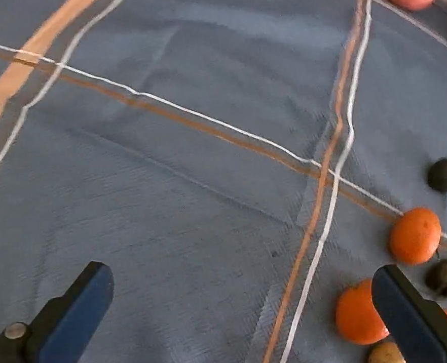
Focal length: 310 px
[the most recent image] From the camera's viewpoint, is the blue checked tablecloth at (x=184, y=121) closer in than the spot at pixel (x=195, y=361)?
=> Nope
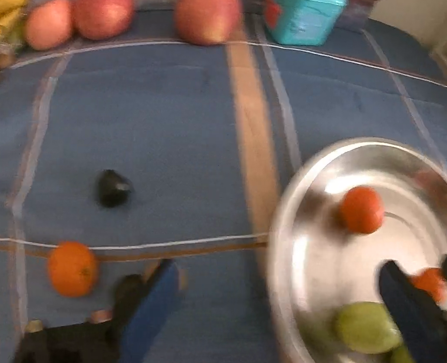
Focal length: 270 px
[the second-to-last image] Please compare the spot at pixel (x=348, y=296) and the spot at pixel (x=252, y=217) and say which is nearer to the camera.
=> spot at pixel (x=348, y=296)
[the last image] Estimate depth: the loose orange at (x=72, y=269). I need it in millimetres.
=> 136
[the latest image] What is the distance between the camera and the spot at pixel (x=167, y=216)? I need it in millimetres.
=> 184
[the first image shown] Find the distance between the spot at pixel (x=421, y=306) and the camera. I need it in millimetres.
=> 72
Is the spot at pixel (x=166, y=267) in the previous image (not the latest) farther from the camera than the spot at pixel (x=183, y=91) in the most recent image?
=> Nope
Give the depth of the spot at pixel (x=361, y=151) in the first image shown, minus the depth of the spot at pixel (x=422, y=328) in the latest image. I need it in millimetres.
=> 130
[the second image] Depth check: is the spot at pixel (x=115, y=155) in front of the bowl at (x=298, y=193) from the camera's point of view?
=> Nope
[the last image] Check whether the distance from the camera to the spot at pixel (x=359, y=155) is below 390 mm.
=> Yep
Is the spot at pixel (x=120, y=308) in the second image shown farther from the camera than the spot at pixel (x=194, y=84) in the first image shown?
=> Nope
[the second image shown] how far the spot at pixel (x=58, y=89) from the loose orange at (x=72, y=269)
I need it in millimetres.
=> 182
